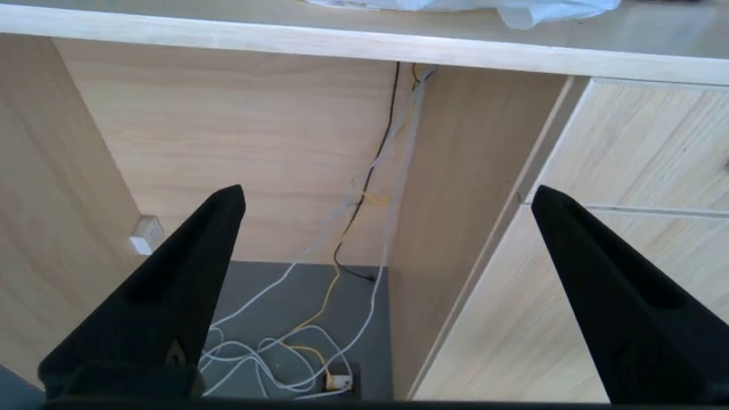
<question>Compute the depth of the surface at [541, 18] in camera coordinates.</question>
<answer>295 millimeters.</answer>
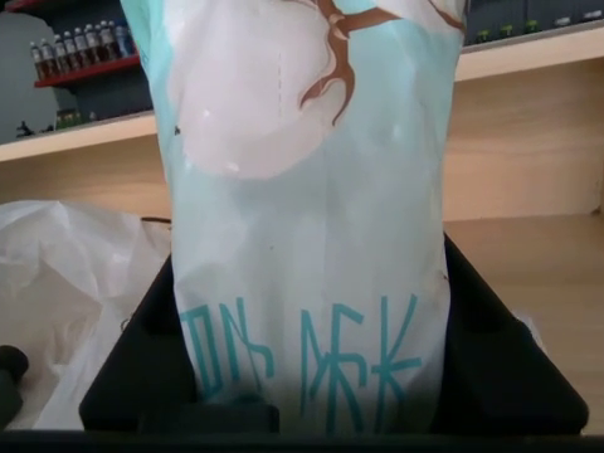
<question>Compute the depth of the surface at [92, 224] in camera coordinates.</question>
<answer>292 millimeters.</answer>
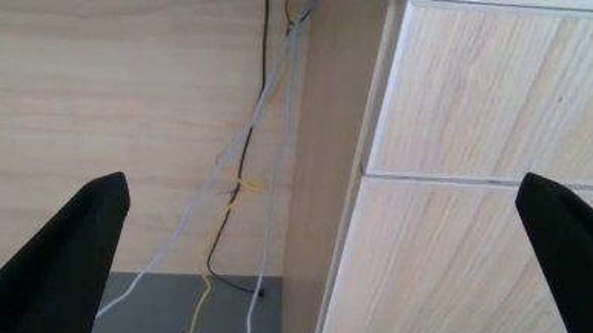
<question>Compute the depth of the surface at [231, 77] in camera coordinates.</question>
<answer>904 millimeters.</answer>
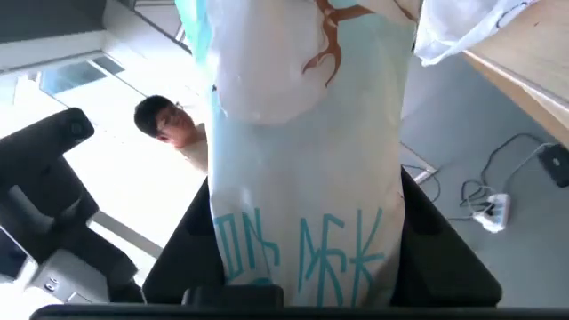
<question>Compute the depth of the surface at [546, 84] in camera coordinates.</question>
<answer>244 millimeters.</answer>
